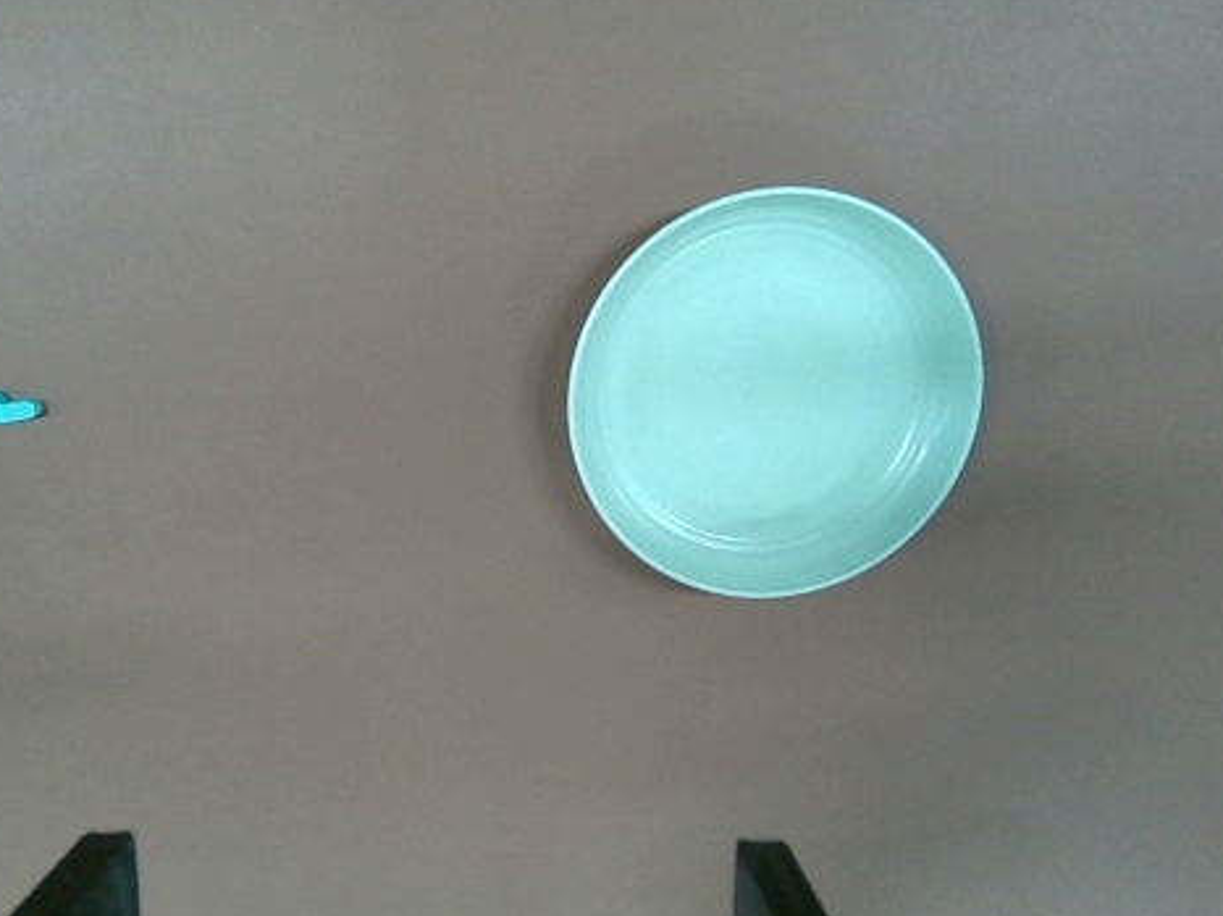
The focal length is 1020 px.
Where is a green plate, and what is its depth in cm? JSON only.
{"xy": [778, 371], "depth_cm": 50.0}
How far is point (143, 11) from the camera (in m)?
0.449
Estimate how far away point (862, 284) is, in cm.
48.7
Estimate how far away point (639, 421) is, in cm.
50.4
